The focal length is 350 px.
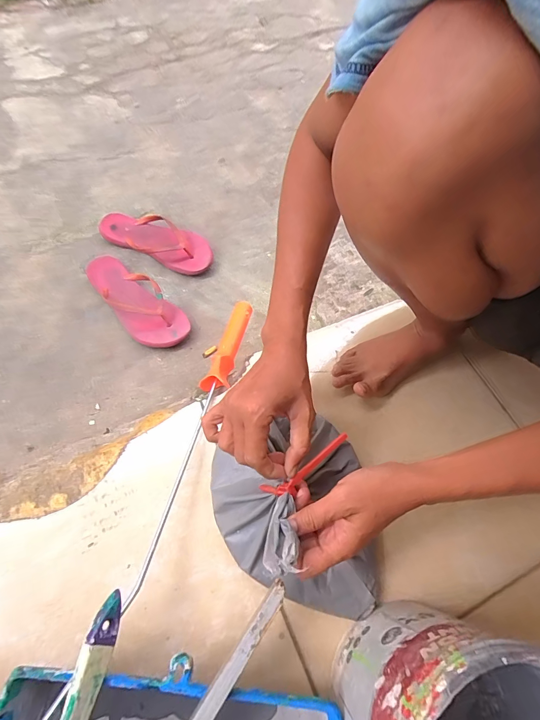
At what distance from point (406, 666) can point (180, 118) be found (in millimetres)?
1175

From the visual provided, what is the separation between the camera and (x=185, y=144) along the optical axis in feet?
2.928

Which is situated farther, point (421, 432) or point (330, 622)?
point (421, 432)

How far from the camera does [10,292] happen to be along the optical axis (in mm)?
669

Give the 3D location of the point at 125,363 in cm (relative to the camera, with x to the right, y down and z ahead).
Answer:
(-25.9, 0.7, 62.0)

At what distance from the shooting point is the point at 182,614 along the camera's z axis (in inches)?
15.03

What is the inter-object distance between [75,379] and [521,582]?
70.6cm

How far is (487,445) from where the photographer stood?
11.65 inches

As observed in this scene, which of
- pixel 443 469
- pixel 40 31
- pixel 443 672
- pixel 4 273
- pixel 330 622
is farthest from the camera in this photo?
pixel 40 31

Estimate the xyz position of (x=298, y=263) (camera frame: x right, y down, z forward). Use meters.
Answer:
(0.028, -0.093, 0.333)

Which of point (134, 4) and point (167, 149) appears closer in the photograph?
point (167, 149)

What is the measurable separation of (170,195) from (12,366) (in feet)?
1.595

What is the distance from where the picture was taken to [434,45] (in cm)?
15.3

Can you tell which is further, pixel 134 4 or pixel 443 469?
pixel 134 4

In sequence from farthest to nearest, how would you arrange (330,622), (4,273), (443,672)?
(4,273) → (330,622) → (443,672)

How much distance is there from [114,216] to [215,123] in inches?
17.09

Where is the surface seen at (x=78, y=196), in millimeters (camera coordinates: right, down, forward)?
(-428, -365, 771)

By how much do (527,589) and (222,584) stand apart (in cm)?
35.6

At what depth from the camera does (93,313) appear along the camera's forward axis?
66.9 centimetres

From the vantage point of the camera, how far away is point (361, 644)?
0.335 m

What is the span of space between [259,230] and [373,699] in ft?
2.489

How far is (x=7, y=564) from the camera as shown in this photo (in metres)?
0.390

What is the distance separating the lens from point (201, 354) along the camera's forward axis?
0.636 metres
